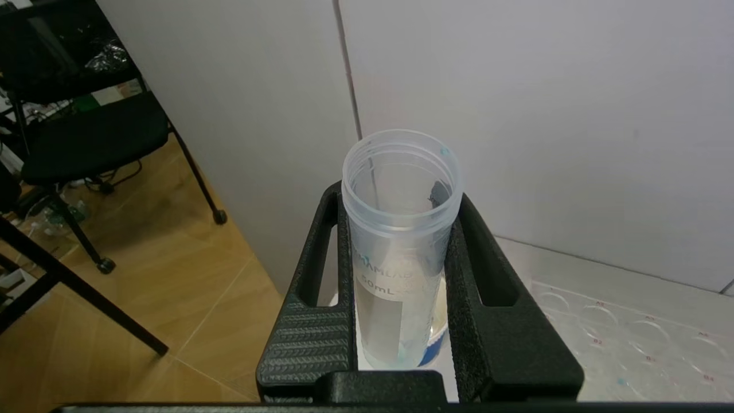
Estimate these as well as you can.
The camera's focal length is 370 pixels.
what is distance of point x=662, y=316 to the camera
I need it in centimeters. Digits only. 37.8
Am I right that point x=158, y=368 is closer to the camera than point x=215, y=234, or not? yes
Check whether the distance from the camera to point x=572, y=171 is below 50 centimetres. yes
